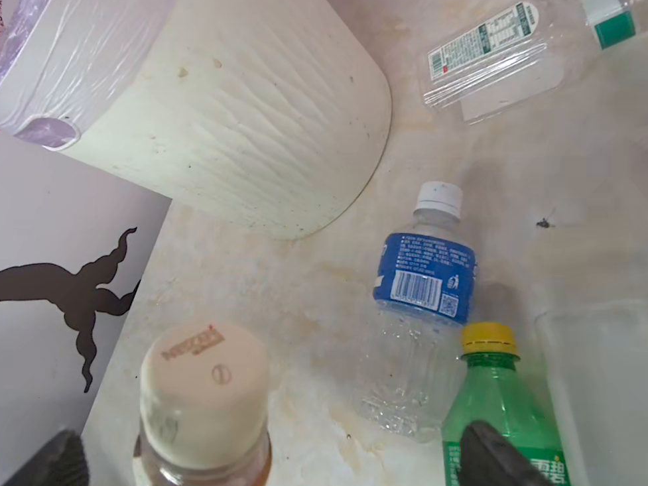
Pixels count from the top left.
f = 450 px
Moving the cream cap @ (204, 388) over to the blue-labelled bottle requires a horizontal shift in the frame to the right.
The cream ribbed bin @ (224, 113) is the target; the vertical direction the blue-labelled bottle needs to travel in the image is up.
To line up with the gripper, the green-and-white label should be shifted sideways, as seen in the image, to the left.
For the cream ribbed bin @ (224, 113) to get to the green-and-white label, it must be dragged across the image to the right.
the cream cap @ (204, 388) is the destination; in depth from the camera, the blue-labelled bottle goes closer
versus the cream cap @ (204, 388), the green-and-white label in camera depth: farther
